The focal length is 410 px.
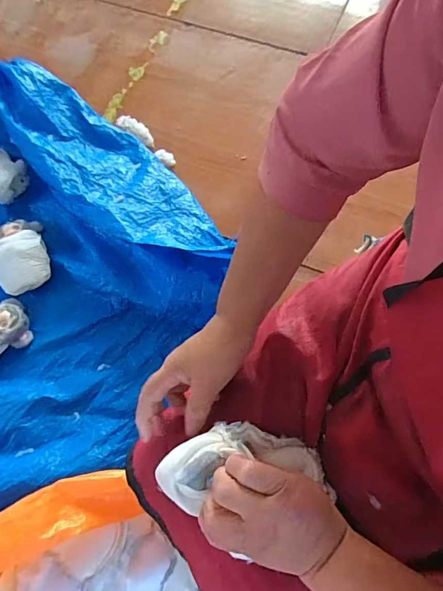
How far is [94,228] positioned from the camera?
0.90 metres

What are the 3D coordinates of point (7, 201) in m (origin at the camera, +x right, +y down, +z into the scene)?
(-0.499, -0.216, 1.018)

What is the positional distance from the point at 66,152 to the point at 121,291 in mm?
364

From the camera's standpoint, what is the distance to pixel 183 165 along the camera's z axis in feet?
3.44

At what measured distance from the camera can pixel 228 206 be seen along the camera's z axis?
39.82 inches

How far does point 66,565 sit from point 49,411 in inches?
13.15

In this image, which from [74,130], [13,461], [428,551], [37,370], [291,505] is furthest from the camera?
[74,130]

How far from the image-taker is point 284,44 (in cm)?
115.9

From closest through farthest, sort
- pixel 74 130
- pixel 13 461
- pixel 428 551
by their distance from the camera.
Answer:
pixel 428 551, pixel 13 461, pixel 74 130

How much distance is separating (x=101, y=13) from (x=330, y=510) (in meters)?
1.36

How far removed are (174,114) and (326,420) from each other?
3.066ft

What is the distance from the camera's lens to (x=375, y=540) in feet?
1.25

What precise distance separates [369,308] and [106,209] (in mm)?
654

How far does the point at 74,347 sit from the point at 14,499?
0.31 m

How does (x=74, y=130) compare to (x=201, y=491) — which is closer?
(x=201, y=491)

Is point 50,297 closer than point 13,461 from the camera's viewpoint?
No

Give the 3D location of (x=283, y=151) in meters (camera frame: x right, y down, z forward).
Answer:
(0.054, -0.121, 0.354)

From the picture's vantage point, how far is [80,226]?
91.8cm

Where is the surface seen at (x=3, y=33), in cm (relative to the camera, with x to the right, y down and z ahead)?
(-59.9, -71.9, 123.7)

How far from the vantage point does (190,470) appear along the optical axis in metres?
0.35

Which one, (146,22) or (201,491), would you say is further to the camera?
(146,22)

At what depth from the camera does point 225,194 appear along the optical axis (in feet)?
3.36

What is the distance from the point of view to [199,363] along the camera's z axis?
39.3cm
